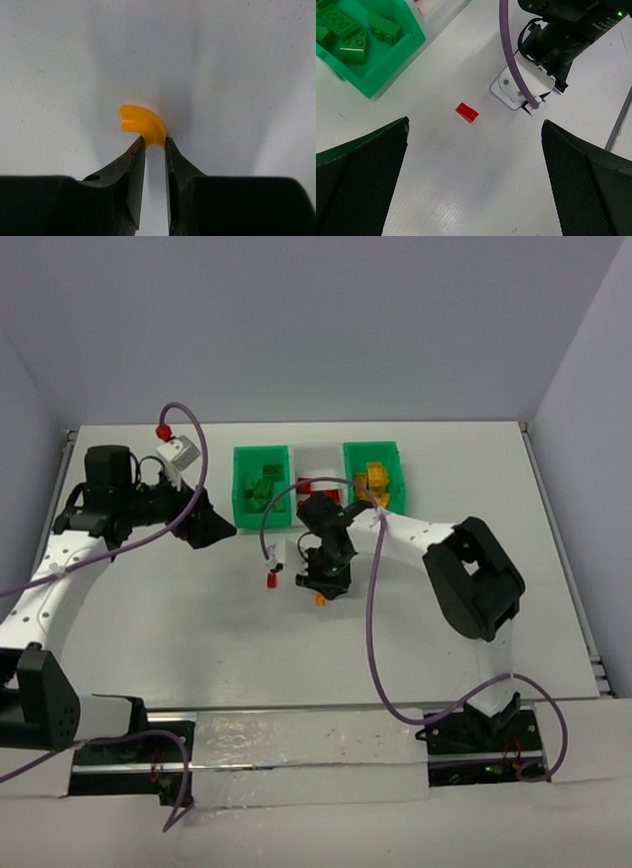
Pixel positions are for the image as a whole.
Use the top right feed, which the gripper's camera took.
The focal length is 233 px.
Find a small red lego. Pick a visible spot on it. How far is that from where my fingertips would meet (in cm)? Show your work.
Where the fingertips would meet: at (474, 123), depth: about 14.9 cm
Small red lego: at (467, 112), depth: about 35.8 cm
Forward = object depth - fingertip depth = 35.8 - 14.9 = 20.9 cm
Right of the fingertips: about -1.9 cm
Down from the fingertips: about 0.8 cm
Distance = sqrt(forward^2 + right^2 + down^2) = sqrt(20.9^2 + (-1.9)^2 + 0.8^2) = 21.0 cm
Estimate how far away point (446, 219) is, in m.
0.32
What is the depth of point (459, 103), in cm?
37.0
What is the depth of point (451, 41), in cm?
39.4
